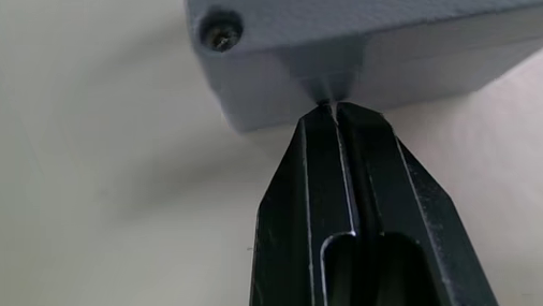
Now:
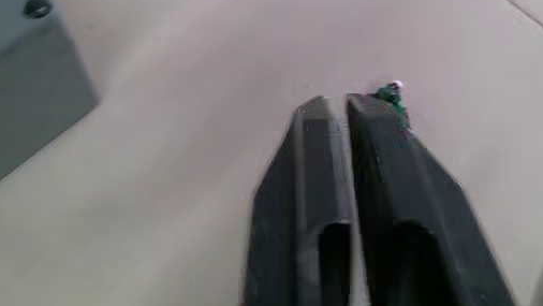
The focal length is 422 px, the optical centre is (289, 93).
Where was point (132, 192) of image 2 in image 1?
out of view
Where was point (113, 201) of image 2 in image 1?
[530, 206]
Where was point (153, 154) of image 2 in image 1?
out of view
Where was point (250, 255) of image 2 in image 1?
on the gripper
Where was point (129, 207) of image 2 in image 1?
out of view
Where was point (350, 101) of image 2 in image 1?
on the gripper
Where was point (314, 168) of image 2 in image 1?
on the gripper
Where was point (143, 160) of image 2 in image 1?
out of view
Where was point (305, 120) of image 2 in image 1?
on the gripper
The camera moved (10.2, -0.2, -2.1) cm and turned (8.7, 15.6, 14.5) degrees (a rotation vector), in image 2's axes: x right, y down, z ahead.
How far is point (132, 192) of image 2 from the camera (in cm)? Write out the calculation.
In image 1: out of view, so can't triangulate
Depth by eye ~ 14.6 cm
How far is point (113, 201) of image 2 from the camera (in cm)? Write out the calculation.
In image 1: (530, 206)
Lens distortion: small
With the camera's turn undone = (530, 206) rotated by (-8.7, -15.6, -14.5) degrees = (428, 213)
Disparity in x = 428 - 113 = 315 px
Pixels from centre = 428 - 289 = 139 px
Depth = (focal length * move right - pixels from centre * move ahead) / disparity = (422 * 10.2 - 139 * (-2.1)) / 315 = (4304.4 - (-291.9)) / 315 = 4596.3 / 315 = 14.6 cm
